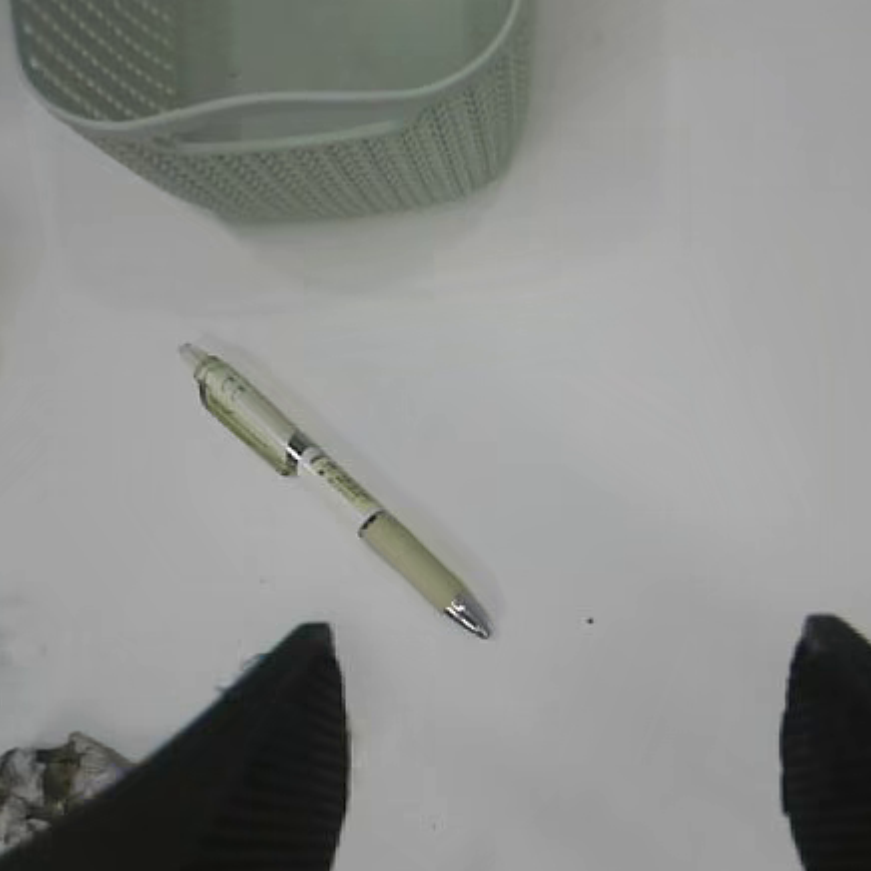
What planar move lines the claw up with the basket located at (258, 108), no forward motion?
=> The sideways and vertical offset from the gripper's axis to the basket is 0.075 meters left and 0.046 meters up.
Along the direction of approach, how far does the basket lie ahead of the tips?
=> The along-axis distance from the fingertips to the basket works out to 0.175 meters.
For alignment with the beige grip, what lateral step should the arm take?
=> Compared with the fingertips, the beige grip sits off to the side by 0.054 meters left.
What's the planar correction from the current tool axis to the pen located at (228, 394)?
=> To center the pen located at (228, 394) on the tool axis, the gripper moves 0.109 meters left and 0.051 meters down.
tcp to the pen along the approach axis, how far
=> In the gripper's forward direction, the gap from the tips to the pen measures 0.216 meters.
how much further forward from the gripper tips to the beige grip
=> Measured along the approach axis, the fingertips are short of the beige grip by 0.183 meters.
